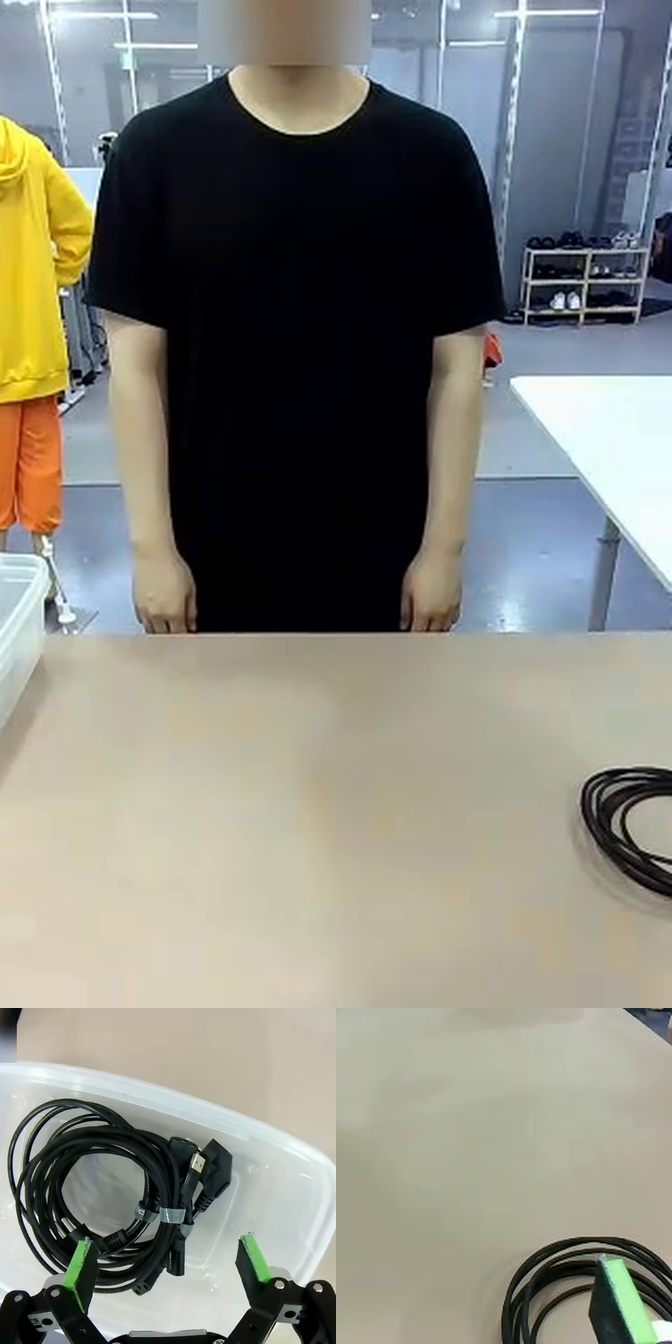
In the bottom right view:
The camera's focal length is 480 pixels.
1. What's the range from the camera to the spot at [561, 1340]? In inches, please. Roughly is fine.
~13 in.
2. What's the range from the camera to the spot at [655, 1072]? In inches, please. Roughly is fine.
~25 in.
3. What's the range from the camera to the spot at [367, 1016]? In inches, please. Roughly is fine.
~29 in.
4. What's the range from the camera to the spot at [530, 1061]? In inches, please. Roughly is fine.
~25 in.
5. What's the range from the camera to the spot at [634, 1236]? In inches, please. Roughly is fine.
~16 in.
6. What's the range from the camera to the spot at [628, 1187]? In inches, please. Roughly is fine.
~18 in.
